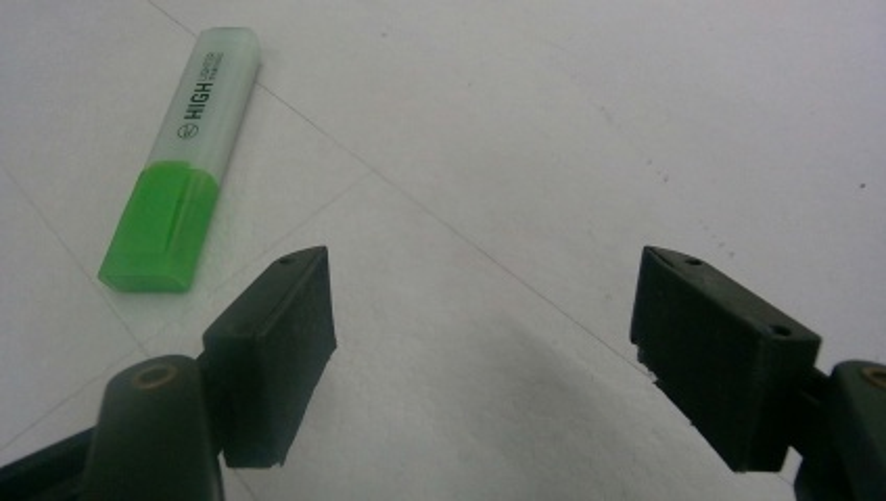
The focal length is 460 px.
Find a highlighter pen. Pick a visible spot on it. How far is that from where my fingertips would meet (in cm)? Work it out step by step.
Where the fingertips would meet: pixel (478, 276), depth ≈ 11.2 cm
Highlighter pen: pixel (151, 255), depth ≈ 13.3 cm
Forward = object depth - fingertip depth = 13.3 - 11.2 = 2.1 cm
Right of the fingertips ≈ -9.4 cm
Down from the fingertips ≈ -0.5 cm
Straight-line distance = sqrt(forward^2 + right^2 + down^2) = sqrt(2.1^2 + (-9.4)^2 + (-0.5)^2) = 9.6 cm
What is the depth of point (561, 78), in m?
0.199
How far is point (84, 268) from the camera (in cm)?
14.5
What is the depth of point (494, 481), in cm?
11.5
